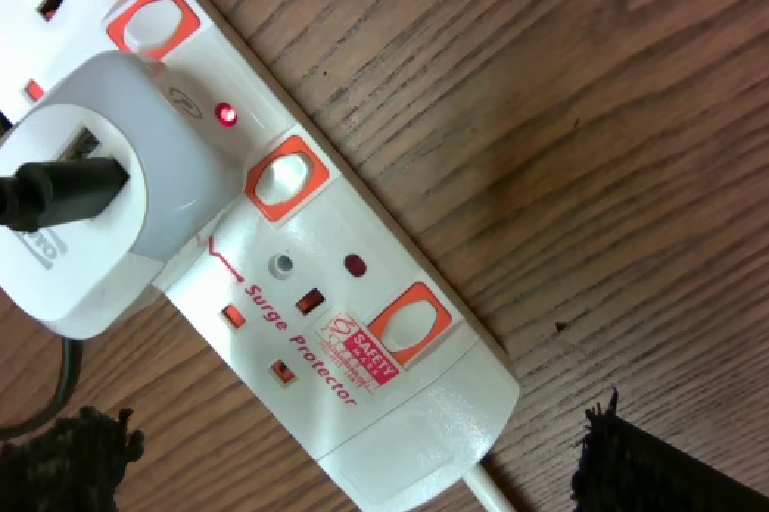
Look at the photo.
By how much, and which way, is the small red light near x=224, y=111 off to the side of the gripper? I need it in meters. About 0.037 meters left, I think.
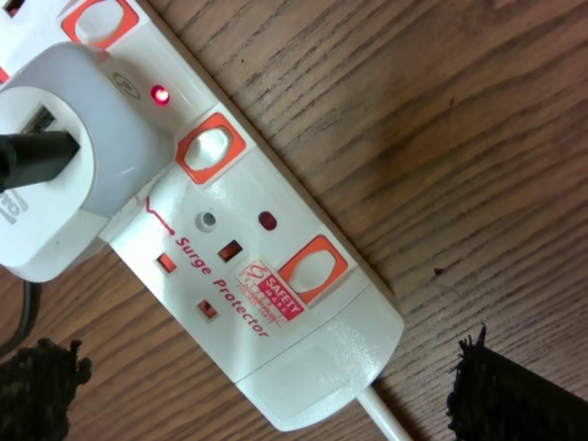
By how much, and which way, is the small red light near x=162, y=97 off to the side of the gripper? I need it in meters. About 0.035 meters left, I think.
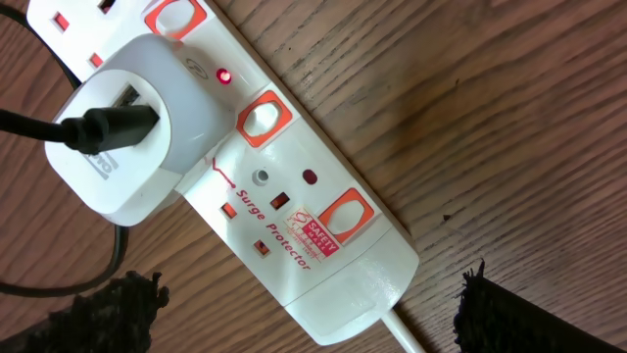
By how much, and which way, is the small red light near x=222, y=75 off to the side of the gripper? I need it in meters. About 0.037 meters left, I think.
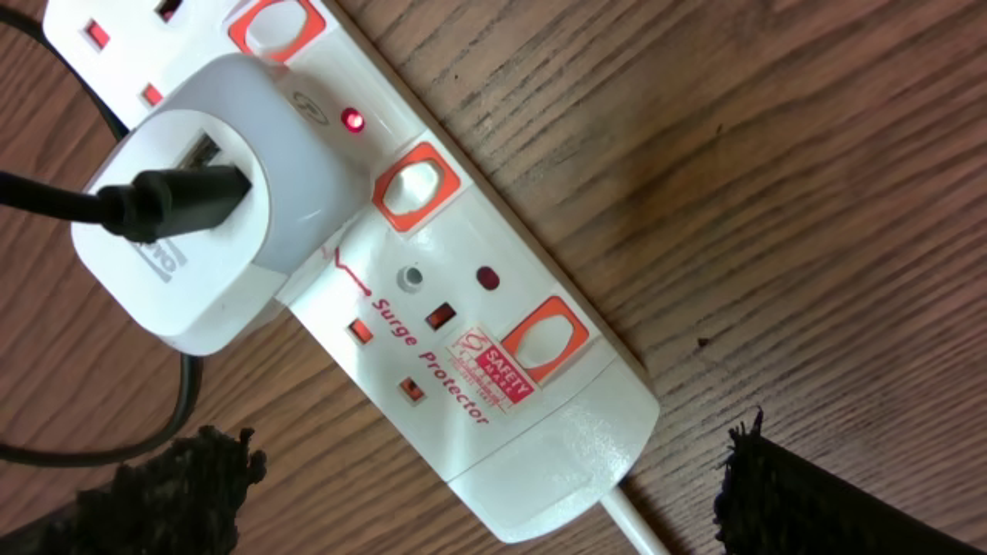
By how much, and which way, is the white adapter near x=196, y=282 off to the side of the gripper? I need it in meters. About 0.065 meters left, I think.
